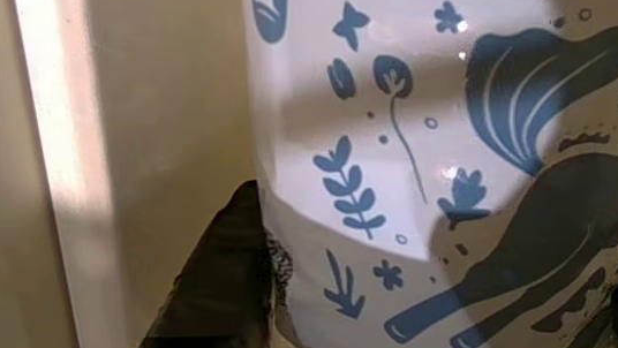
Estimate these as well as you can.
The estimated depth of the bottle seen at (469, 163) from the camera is 0.083 m.
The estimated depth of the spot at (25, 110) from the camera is 0.110 m.
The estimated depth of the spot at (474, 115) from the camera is 0.080 m.
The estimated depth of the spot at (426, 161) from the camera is 0.084 m.
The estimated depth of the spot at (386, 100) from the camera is 0.083 m.
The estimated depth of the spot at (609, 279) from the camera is 0.098 m.
